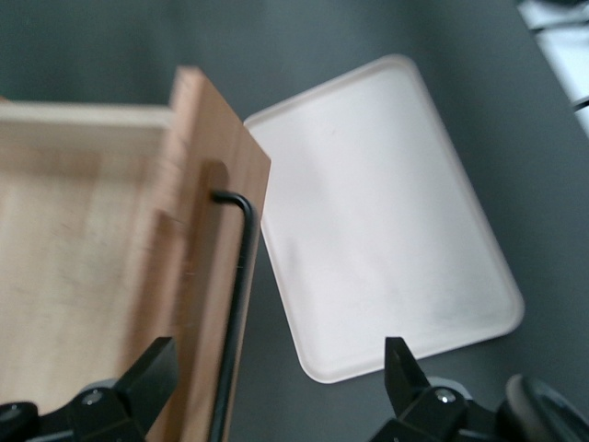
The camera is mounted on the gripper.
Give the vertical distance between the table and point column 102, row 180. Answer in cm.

22.5 cm

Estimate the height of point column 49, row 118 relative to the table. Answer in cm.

28.4 cm

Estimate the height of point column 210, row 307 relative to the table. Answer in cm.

28.3 cm

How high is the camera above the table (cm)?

46.9 cm

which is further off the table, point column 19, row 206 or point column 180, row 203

point column 180, row 203

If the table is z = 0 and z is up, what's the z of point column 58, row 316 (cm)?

22.4 cm

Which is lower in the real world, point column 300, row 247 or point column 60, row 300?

point column 300, row 247

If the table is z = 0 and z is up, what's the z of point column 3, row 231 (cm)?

22.6 cm

